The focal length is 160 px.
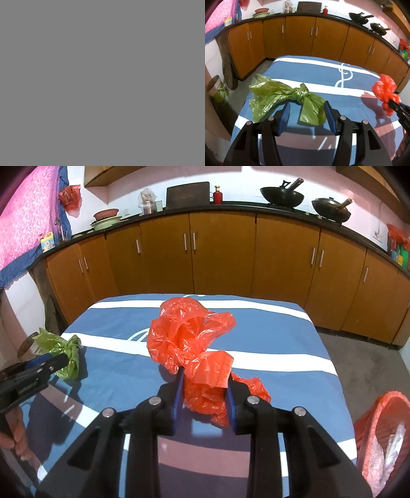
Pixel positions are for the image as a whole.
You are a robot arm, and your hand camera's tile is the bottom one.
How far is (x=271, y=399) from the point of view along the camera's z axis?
0.15 meters

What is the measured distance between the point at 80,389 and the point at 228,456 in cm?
21.0

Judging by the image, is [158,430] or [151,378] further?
[151,378]

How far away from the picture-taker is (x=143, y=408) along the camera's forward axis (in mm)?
69

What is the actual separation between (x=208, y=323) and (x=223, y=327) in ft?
0.04

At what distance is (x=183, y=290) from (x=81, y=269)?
811 millimetres

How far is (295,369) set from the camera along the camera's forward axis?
179 millimetres

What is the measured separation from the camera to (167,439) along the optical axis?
0.415 feet

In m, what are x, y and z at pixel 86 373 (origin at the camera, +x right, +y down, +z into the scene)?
(-0.183, 0.063, 0.187)

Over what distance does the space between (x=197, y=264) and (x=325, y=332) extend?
1.06 metres

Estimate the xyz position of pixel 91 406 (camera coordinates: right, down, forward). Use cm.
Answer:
(-14.4, 9.6, 14.6)

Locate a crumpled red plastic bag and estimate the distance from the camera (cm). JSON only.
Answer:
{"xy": [189, 334], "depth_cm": 12.2}

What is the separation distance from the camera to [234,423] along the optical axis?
67 millimetres

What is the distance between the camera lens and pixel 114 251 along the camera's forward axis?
1.00m

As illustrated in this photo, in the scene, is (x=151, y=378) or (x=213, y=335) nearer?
(x=213, y=335)

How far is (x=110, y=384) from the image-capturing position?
176 millimetres

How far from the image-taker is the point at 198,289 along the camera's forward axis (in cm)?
103.5

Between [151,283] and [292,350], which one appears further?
[151,283]
